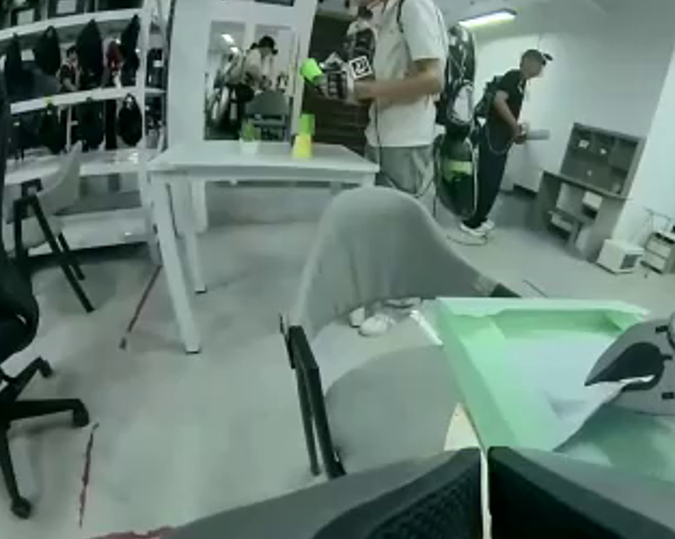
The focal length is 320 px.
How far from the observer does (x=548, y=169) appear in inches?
124.89

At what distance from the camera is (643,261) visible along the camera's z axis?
2504 millimetres

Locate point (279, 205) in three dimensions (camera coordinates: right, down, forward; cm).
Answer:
(-57.0, -60.6, 330.2)

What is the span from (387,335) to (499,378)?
4.235ft

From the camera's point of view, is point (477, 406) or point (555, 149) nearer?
point (477, 406)

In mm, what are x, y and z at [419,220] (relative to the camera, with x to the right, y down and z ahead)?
(194, -122, 785)

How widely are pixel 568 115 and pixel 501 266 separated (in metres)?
2.211

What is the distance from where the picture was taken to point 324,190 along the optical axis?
154.20 inches

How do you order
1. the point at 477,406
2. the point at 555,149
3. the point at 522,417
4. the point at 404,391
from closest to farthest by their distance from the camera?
the point at 522,417 → the point at 477,406 → the point at 404,391 → the point at 555,149

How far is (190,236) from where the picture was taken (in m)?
1.763

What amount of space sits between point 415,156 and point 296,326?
94.0 cm

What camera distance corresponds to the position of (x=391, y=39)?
109.2cm

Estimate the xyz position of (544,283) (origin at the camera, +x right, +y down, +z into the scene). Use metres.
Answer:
(1.505, 0.091, 2.062)

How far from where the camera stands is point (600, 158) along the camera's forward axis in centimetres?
246.1

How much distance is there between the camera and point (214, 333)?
1.596 meters

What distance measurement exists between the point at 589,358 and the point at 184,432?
4.122ft

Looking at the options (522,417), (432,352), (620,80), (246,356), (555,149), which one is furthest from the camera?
(555,149)

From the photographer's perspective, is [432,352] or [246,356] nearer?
[432,352]

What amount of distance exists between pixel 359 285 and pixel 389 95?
732mm

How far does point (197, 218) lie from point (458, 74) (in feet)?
7.182

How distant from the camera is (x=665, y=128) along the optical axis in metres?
1.929

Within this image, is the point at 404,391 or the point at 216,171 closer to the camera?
the point at 404,391

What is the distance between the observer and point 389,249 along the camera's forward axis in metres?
0.794
